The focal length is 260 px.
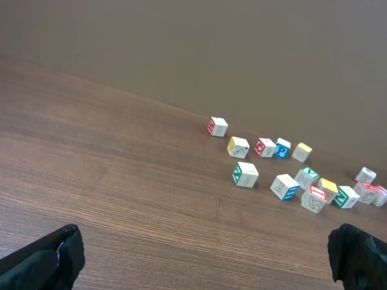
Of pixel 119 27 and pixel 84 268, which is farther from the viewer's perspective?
pixel 119 27

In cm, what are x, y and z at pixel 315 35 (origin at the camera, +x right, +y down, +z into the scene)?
(25.3, -22.6, 52.4)

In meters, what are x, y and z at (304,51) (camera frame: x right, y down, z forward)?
(0.236, -0.200, 0.541)

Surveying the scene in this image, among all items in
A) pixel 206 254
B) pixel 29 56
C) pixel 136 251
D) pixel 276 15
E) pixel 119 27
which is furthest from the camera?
pixel 29 56

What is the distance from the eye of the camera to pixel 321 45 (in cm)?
53.2

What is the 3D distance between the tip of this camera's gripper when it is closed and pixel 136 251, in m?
0.21

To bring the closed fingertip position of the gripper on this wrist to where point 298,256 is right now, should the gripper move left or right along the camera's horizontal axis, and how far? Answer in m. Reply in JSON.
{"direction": "right", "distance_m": 0.131}

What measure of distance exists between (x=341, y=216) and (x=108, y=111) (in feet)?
1.52

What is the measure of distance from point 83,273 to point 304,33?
554mm

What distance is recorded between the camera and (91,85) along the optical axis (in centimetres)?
58.3

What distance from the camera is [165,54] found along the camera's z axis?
0.57 meters

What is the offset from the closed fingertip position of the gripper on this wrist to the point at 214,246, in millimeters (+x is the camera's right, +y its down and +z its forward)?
(20, 87, 216)

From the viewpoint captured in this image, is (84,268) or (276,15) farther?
(276,15)

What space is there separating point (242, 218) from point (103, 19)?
0.47 meters

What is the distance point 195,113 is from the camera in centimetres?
61.9

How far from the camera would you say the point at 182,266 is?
0.905ft

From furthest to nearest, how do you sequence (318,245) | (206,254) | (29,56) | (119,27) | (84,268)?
1. (29,56)
2. (119,27)
3. (318,245)
4. (206,254)
5. (84,268)

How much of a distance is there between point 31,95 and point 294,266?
50.3cm

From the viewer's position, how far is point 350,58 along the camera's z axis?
0.54m

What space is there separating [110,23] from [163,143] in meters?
0.28

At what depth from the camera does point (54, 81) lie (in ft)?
1.80

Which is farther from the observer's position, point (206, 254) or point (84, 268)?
point (206, 254)

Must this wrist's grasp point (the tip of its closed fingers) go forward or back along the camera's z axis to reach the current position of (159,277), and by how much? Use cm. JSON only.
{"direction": "forward", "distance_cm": 16.5}

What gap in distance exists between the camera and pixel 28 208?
0.28 metres

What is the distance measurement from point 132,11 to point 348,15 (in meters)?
0.43

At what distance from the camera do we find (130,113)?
1.734 ft

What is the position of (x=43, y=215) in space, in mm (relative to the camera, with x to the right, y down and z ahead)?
(-156, 74, 283)
